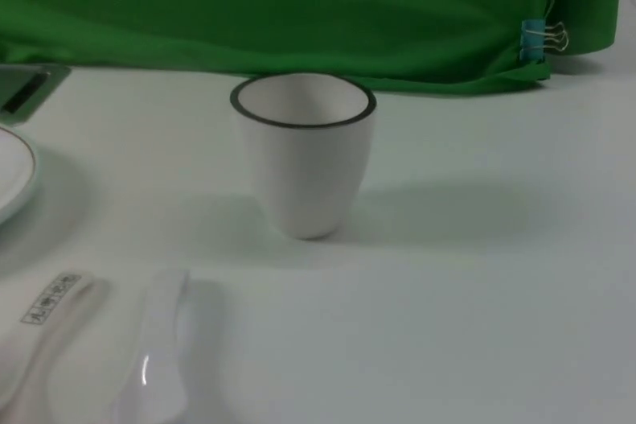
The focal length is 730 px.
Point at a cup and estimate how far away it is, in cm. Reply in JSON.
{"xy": [317, 143], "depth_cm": 37.2}
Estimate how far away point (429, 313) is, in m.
0.381
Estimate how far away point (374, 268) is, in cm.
41.0
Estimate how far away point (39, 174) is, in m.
0.422
